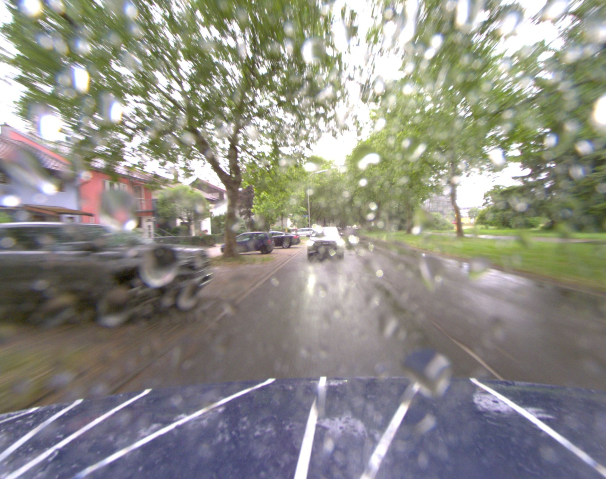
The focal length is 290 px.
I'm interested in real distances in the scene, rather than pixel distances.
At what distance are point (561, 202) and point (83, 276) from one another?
35460 millimetres

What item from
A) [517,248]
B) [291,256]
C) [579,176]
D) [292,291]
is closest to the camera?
[292,291]

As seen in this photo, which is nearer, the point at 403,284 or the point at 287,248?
the point at 403,284

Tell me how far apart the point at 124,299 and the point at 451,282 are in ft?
25.1

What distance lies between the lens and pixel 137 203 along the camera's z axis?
27.5 meters

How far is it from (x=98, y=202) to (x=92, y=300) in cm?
2216

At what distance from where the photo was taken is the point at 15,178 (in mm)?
17820

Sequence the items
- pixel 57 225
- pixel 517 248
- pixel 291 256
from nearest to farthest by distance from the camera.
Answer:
pixel 517 248, pixel 291 256, pixel 57 225

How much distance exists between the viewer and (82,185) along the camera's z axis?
2188cm

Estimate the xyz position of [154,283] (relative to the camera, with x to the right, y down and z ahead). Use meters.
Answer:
(-2.46, 0.73, 5.12)

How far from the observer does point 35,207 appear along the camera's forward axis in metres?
18.8

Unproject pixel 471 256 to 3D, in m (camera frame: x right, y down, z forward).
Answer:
(7.25, 0.71, 12.03)

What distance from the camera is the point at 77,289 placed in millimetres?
5212

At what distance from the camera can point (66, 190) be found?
20931 millimetres

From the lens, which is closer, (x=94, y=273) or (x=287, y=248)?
(x=94, y=273)

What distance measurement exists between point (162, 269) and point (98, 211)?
22641mm

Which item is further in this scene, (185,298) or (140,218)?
(140,218)

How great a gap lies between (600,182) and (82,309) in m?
33.4

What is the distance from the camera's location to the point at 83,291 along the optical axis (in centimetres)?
522

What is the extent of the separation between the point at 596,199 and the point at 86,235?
34293mm

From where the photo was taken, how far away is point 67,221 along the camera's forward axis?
2116 centimetres

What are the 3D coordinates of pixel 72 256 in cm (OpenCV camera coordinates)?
(-378, 27, 516)

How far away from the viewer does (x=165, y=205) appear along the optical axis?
84.8ft
